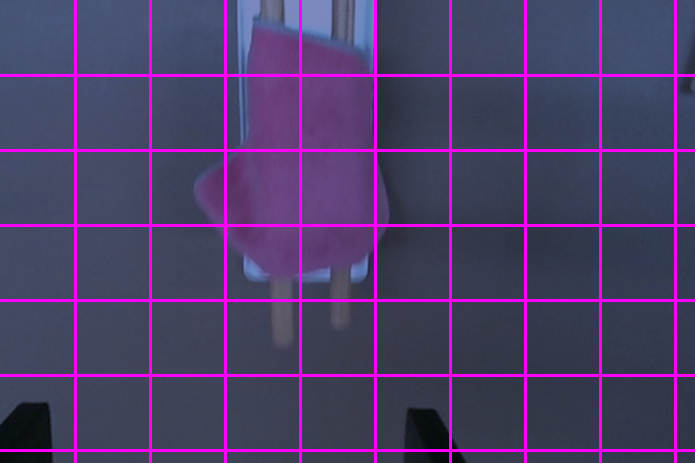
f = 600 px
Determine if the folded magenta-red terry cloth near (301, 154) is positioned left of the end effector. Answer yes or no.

no

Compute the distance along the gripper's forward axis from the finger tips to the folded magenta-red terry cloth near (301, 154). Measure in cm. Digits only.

21.8

